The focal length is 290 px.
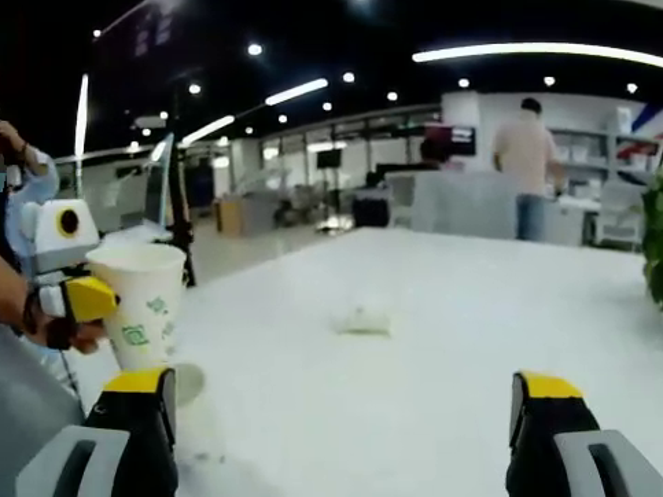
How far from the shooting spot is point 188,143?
546.4cm

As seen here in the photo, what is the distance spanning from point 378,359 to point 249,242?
473.8cm

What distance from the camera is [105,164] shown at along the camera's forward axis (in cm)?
476.7

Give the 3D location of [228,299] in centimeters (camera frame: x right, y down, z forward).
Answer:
(-23.3, 11.7, 62.3)

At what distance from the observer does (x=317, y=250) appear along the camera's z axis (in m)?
1.013

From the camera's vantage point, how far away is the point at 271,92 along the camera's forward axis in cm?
466.9

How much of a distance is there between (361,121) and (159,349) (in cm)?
618.1

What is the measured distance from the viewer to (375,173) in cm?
521.6

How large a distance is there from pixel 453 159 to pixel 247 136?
4.703m

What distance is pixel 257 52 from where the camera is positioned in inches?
107.53

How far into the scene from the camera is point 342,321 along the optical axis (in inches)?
18.30

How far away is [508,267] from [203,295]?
31.09 inches

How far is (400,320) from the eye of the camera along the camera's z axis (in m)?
0.487

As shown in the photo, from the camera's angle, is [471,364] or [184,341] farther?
[184,341]

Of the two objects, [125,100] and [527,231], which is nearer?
[125,100]

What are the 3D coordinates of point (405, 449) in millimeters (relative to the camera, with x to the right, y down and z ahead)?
(69, 194, 224)

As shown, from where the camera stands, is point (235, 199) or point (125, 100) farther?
point (235, 199)

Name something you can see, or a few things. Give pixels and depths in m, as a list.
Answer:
- crumpled scrap (367, 320): 0.438 m
